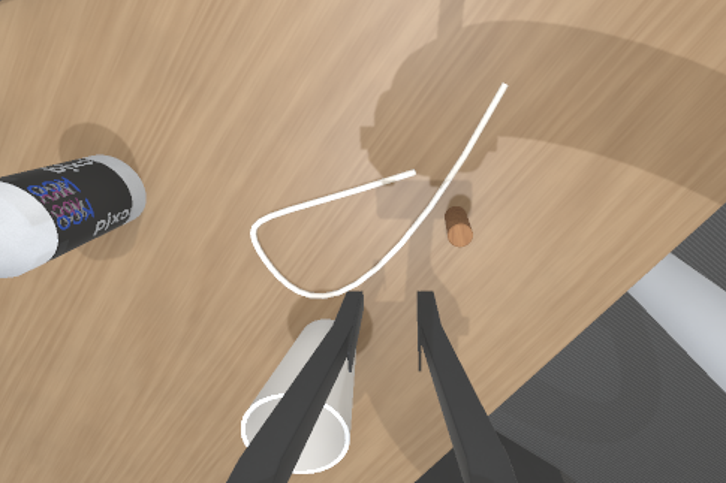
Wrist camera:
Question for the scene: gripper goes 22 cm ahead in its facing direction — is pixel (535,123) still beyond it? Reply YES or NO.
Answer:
NO.
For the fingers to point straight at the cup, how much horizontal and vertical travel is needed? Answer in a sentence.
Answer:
You'd go 5.5 cm left and 15.2 cm down.
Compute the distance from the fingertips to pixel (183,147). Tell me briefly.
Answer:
20.8 cm, roughly.
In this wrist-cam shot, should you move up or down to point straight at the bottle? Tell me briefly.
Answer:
Up in the wrist-cam view.
